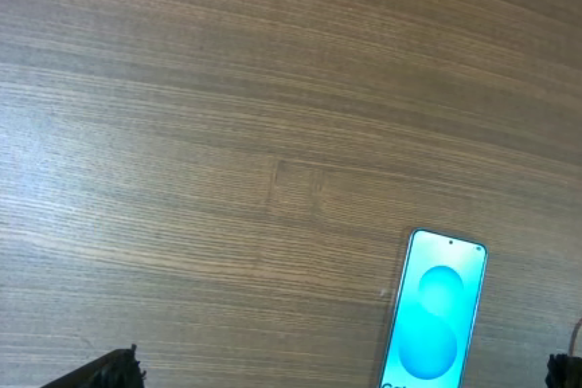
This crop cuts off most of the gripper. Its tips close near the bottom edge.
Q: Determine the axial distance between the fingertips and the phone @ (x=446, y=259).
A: 247 mm.
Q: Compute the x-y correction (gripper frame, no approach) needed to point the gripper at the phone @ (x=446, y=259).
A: 80 mm right, then 118 mm down.
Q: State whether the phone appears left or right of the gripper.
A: Right.
